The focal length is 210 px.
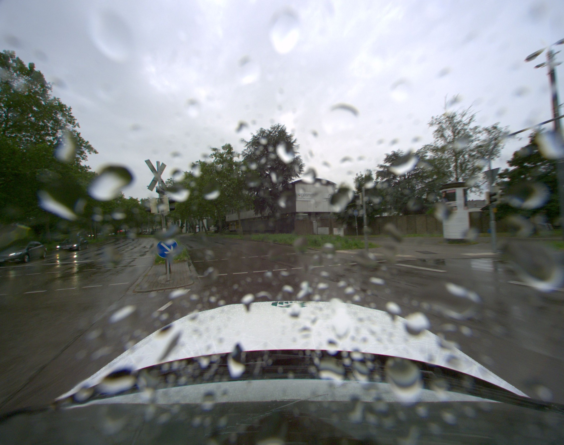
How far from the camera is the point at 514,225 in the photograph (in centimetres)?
2154

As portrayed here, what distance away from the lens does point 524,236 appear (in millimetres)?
16864

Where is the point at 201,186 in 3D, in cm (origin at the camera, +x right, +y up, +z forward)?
(-1459, 602, 3651)

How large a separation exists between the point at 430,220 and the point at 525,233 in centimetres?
751

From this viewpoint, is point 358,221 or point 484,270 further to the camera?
point 358,221

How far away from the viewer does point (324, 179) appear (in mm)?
38254

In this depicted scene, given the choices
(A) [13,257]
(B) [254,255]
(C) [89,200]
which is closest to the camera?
(B) [254,255]

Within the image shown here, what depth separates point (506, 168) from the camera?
1958 centimetres

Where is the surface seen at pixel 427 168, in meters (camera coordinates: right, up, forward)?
(13.74, 5.06, 20.46)

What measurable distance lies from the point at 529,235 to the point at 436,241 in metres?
8.47

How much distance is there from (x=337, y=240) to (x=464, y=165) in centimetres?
1627

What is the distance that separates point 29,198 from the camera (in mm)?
20997

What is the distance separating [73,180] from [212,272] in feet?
86.2

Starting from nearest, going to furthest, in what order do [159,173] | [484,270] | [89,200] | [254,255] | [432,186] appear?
[484,270] → [159,173] → [254,255] → [89,200] → [432,186]

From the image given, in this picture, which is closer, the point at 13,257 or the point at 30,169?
the point at 13,257

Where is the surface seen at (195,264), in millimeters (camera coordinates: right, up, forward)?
(-2856, -1334, 6631)

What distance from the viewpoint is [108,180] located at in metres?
58.5

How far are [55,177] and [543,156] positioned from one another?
43317 mm

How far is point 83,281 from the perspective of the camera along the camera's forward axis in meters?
5.37

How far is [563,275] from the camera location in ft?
17.9

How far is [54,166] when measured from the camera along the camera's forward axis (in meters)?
19.3

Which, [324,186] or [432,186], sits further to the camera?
[432,186]

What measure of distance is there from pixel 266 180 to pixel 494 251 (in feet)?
89.8
